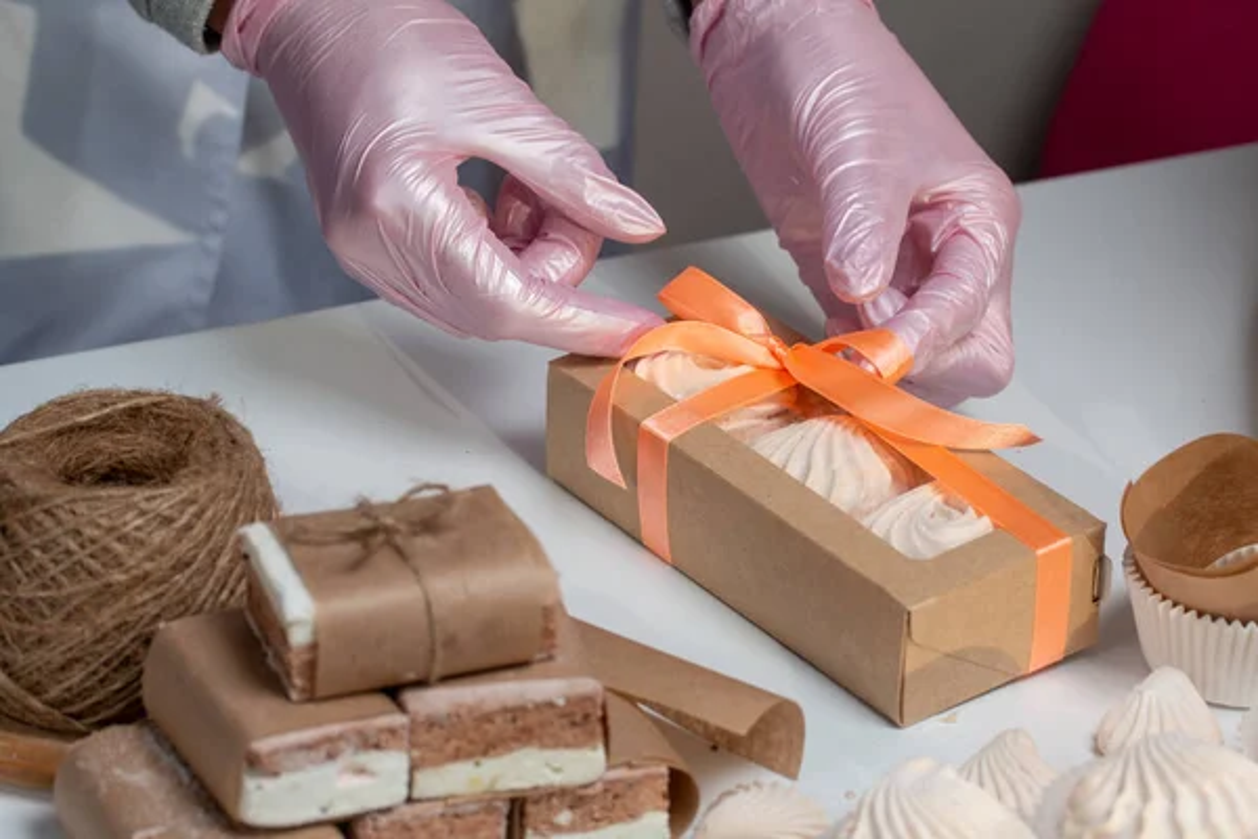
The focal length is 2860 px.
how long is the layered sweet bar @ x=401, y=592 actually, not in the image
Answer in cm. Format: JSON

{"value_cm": 8.3}

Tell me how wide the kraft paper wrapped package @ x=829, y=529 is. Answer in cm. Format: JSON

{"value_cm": 9.7}

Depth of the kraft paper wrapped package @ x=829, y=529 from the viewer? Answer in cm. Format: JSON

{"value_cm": 89.9}

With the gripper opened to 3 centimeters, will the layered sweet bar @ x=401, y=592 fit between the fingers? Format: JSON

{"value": false}

